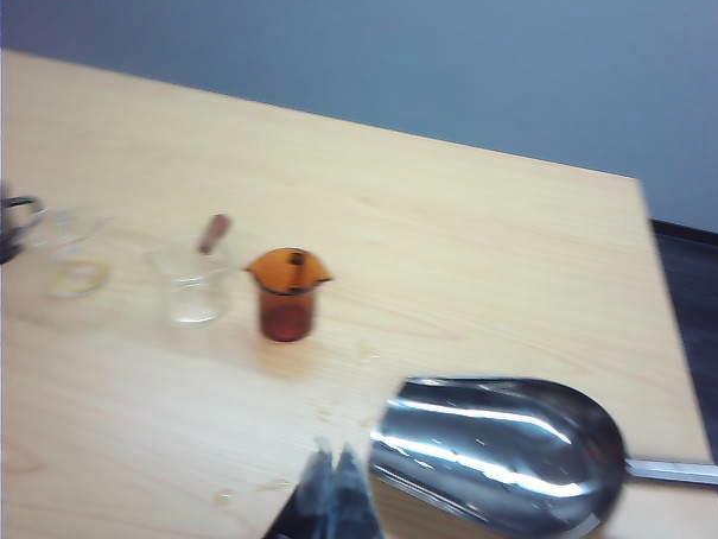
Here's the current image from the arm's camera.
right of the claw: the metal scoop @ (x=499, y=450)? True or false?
true

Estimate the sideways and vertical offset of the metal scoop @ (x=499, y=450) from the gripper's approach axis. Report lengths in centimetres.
Right: 8.4 cm, down: 23.6 cm.

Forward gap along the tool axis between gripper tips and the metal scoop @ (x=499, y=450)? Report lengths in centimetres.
19.2 cm.

